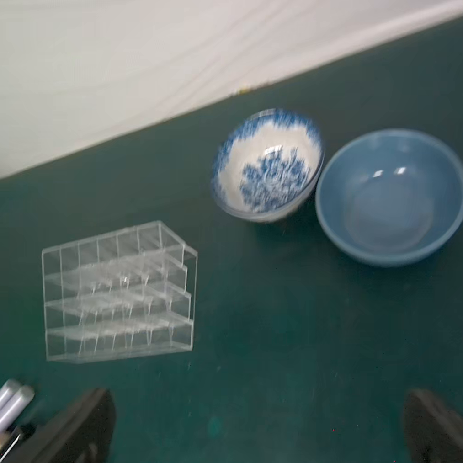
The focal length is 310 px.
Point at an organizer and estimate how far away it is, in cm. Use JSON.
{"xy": [119, 280], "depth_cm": 37.0}
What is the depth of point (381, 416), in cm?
23.5
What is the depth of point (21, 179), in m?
0.546
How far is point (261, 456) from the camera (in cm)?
24.9
